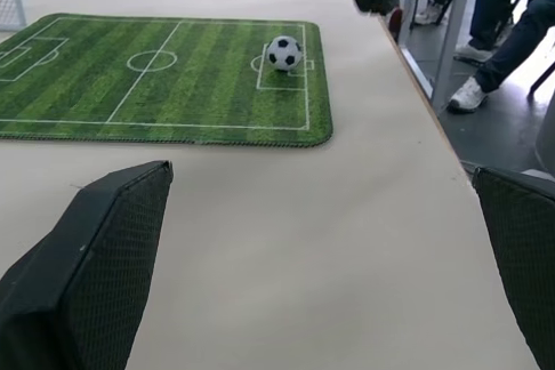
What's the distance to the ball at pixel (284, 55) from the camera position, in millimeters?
290 millimeters.
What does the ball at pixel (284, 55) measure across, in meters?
0.022 meters.
